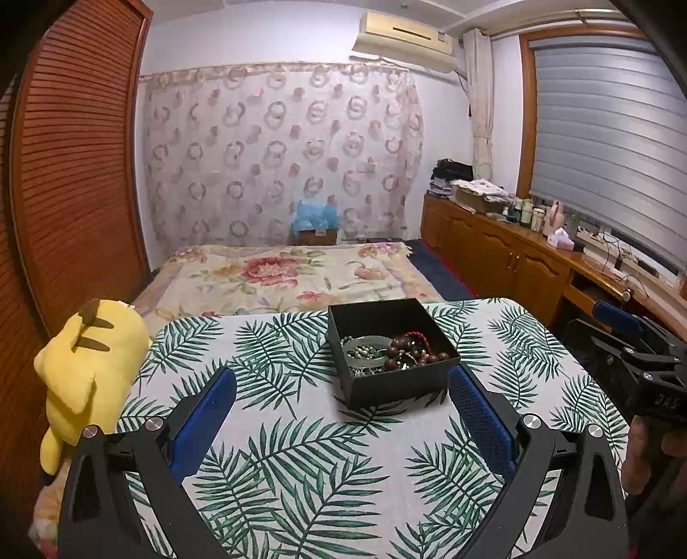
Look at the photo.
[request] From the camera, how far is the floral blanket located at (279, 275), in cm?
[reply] 116.1 cm.
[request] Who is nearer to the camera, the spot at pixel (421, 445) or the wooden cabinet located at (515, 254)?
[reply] The spot at pixel (421, 445).
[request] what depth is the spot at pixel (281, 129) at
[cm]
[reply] 170.4 cm.
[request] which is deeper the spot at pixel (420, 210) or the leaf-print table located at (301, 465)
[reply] The spot at pixel (420, 210).
